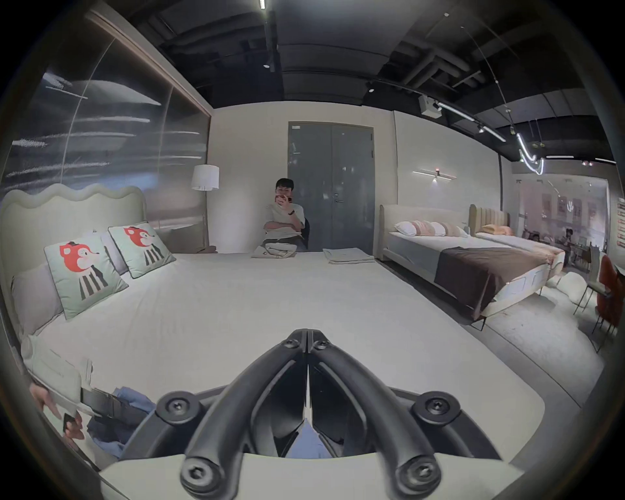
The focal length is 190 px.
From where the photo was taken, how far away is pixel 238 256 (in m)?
1.254

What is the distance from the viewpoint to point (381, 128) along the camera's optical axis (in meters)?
2.658

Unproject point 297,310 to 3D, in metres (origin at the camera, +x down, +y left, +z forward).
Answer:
(0.195, 0.049, 0.584)

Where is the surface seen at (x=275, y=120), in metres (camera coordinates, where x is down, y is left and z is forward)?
(-2.153, 0.610, 2.518)

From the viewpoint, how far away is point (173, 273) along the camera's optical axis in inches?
34.58

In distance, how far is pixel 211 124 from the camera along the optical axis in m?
2.415

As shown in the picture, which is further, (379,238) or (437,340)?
(379,238)

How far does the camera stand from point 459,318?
1.223 m

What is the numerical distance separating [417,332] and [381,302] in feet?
0.641

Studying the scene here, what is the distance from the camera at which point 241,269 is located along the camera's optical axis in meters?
0.985

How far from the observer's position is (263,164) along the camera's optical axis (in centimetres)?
267.1

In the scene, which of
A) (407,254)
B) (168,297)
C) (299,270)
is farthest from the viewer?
(407,254)

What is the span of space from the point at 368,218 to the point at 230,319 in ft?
9.418

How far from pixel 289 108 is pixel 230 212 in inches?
79.16

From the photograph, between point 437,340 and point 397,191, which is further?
point 397,191

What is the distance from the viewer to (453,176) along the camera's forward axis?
289.4 centimetres

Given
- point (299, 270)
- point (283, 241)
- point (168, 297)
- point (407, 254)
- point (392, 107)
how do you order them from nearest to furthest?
1. point (168, 297)
2. point (299, 270)
3. point (283, 241)
4. point (407, 254)
5. point (392, 107)

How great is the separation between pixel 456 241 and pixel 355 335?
7.887 feet

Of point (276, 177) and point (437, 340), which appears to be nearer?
point (437, 340)

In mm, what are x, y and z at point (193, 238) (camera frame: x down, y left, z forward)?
(-175, 1683, 2267)

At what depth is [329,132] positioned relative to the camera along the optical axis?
2635 millimetres

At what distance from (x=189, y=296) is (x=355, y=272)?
0.796 metres

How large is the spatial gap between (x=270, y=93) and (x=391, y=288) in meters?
3.487
